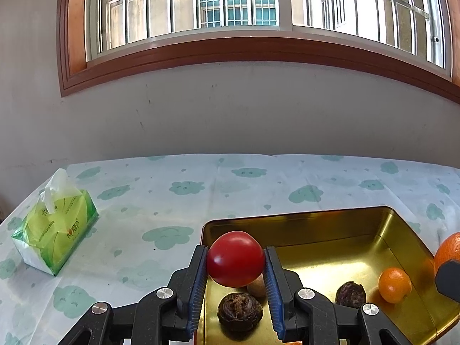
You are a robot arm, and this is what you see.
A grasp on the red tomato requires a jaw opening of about 3.0 cm.
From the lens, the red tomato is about 10.4 cm away.
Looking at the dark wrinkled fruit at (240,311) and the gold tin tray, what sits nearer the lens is the dark wrinkled fruit.
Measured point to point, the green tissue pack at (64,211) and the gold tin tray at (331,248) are 35.9 cm apart.
